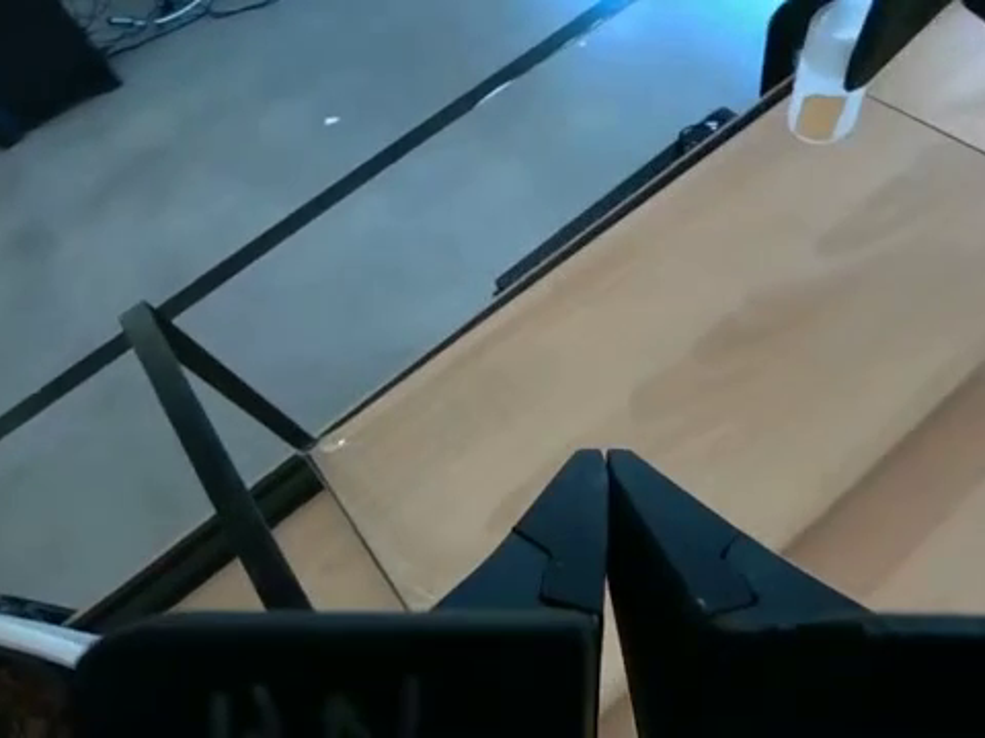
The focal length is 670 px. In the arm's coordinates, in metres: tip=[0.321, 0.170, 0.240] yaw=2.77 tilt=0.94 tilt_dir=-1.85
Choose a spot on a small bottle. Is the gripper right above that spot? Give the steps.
Small bottle: at (823, 103)
Going straight down, the gripper lands at: (626, 688)
Error right in the image: about 0.113 m
Error up in the image: about 0.239 m
Image right, in the arm's axes = (cos(yaw), sin(yaw)) = (cos(2.77), sin(2.77)) = (-0.932, 0.363)
Image up, in the arm's axes = (-sin(yaw), cos(yaw)) = (-0.363, -0.932)
Move = error right * image right + error up * image up = 0.113 * (-0.932, 0.363) + 0.239 * (-0.363, -0.932) = (-0.192, -0.182) m
Target = tip + move = (0.321, 0.170) + (-0.192, -0.182) = (0.129, -0.012) m
Length of the move = sqrt((-0.192)^2 + (-0.182)^2) = 0.265 m
Lined up (within 0.02 m)? 0.265 >= 0.02, so no
